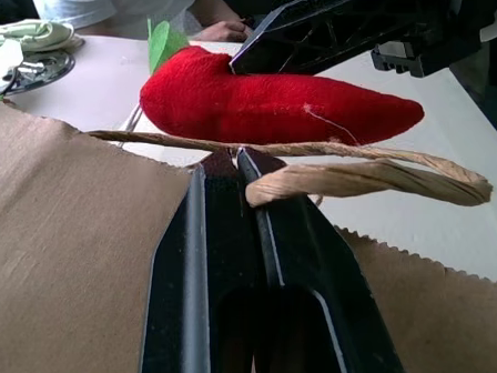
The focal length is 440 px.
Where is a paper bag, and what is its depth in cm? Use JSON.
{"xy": [4, 230], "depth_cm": 10.5}
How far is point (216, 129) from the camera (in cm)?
14.3
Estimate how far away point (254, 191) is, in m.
0.071
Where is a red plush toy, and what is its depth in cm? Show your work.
Pixel: (194, 99)
Endpoints: (148, 81), (386, 139)
Span in pixels = √((386 - 148)² + (139 - 81)²) = 245 px
True span ≈ 8.1 cm
Depth = focal length × true span / span in pixels = 440 × 8.1 / 245 = 14.5 cm
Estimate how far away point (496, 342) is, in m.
0.086
